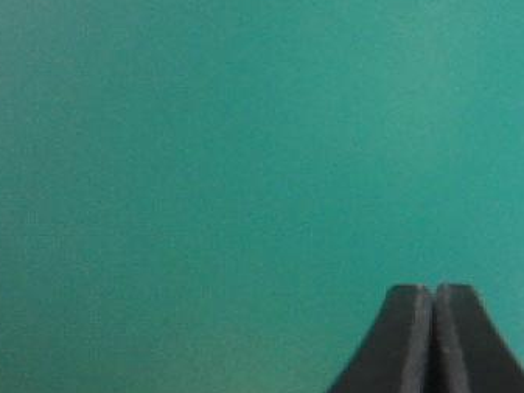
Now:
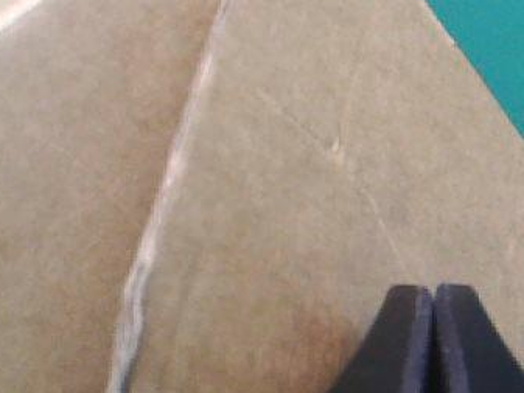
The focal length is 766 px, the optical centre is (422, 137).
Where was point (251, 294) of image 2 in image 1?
out of view
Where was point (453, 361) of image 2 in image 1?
on the gripper
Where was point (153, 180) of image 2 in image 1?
out of view
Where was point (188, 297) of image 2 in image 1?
out of view
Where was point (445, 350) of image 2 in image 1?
on the gripper
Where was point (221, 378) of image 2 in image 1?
out of view
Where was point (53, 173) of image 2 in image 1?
out of view
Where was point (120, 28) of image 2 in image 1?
out of view
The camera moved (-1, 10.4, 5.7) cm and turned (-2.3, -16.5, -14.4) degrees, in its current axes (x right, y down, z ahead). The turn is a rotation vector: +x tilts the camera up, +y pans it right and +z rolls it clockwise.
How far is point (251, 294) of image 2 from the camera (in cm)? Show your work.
In image 1: out of view, so can't triangulate
Depth ≈ 10.4 cm
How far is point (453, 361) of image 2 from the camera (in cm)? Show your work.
In image 1: it moves with the camera, so can't triangulate
Depth ≈ 9.4 cm
